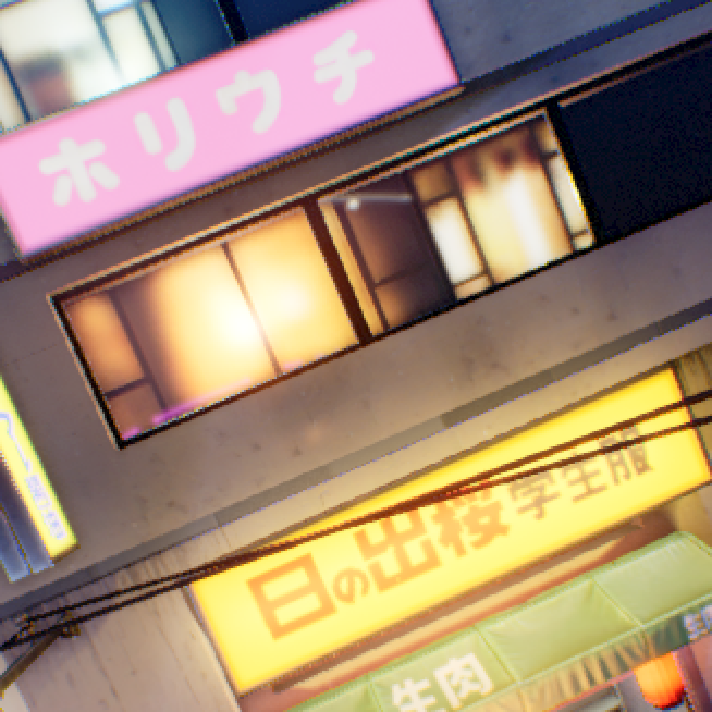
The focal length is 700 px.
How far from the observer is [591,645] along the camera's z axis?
6.50 metres

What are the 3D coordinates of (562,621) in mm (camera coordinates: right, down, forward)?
(2151, 2778, 6961)

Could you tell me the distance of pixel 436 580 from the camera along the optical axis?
7.12 meters

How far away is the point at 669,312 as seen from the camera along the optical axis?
7.62 metres

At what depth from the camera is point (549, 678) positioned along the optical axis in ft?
20.7

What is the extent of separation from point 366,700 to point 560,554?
9.06 ft

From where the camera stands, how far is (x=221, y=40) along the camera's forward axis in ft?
26.2

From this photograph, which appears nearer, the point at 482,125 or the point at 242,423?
the point at 242,423

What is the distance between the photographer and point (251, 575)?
22.6ft

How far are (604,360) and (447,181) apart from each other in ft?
8.51

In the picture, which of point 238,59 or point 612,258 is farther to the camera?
point 612,258

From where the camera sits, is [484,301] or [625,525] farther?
[625,525]

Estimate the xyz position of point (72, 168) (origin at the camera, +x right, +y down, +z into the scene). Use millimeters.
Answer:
(-2666, -1701, 6823)

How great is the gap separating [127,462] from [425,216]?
4.15 metres

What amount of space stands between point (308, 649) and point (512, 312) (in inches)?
161

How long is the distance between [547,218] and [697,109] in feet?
7.20

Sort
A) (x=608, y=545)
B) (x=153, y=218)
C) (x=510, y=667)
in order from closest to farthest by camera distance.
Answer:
(x=510, y=667) → (x=153, y=218) → (x=608, y=545)

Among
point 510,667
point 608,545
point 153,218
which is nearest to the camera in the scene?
point 510,667

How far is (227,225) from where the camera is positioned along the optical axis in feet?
23.5

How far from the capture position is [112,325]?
746 centimetres

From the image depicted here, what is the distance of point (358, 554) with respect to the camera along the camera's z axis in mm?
7042

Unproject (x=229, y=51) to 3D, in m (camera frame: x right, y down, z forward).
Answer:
(-1.21, -2.83, 7.14)

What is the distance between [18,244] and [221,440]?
262 centimetres
